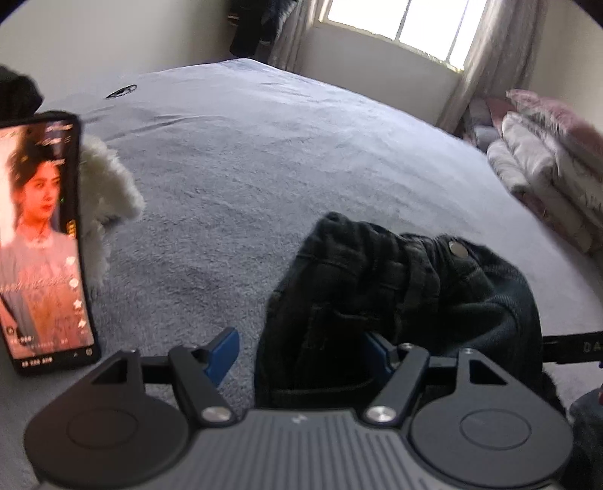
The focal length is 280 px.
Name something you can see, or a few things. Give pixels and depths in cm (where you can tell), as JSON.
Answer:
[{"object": "grey bed cover", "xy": [245, 170], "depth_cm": 33.9}, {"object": "lit phone", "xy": [42, 241]}]

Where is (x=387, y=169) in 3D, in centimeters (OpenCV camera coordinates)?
(16.7, -17.7, 48.2)

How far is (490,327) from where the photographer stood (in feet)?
0.41

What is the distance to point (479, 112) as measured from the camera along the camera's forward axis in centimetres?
155.2

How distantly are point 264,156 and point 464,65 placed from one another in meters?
2.36

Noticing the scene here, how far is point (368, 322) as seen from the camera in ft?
0.43

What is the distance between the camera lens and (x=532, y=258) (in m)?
0.42

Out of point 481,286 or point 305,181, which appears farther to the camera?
point 305,181

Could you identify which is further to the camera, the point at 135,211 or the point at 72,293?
the point at 135,211

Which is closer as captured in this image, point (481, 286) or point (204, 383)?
point (204, 383)

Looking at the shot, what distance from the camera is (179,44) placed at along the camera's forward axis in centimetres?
129.8

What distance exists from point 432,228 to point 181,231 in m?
0.32

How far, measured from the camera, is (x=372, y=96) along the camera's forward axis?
199.2cm

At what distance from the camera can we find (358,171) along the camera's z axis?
426 millimetres

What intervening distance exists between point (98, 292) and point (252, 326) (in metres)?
0.12

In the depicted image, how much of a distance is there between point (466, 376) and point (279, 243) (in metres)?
0.20

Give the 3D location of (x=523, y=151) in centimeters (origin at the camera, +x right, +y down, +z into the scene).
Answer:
(85.5, -42.7, 74.0)

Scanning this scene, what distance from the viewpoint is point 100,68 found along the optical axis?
0.90 m
